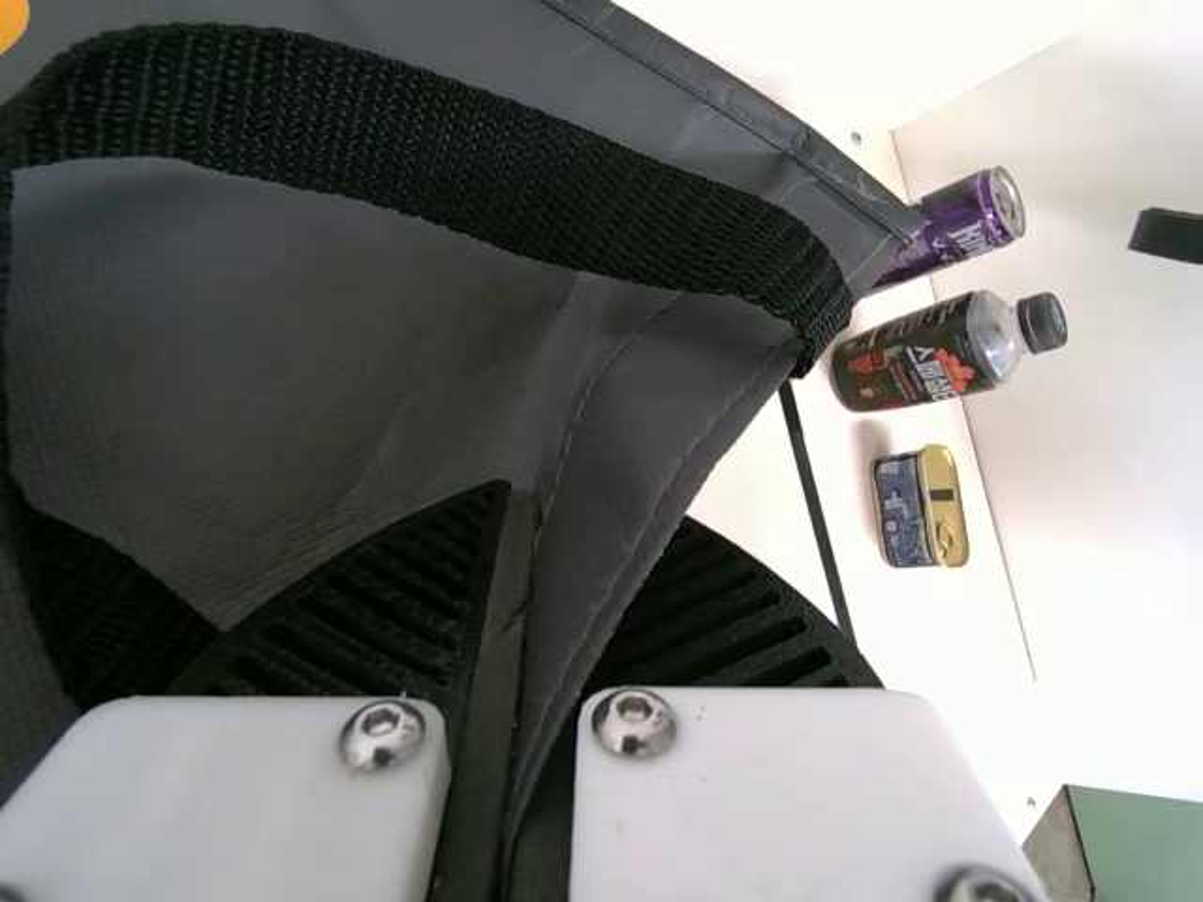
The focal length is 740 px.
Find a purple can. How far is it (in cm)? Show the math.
Position in the image: (974, 217)
Endpoints: (929, 194), (954, 263)
Size in pixels = sqrt((954 - 929)^2 + (263 - 194)^2) = 73 px
Physical size: about 5.4 cm
Depth = focal length * physical size / size in pixels = 740 * 5.4 / 73 = 54.7 cm
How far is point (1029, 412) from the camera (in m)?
0.700
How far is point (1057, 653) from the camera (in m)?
0.699
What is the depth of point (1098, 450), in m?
0.659
